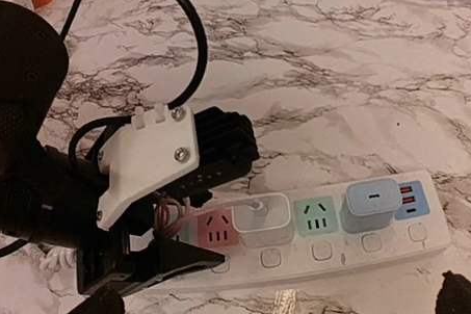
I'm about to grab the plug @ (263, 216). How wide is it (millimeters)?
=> 43 mm
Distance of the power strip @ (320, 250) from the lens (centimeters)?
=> 28 cm
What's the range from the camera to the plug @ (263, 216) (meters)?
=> 0.25 m
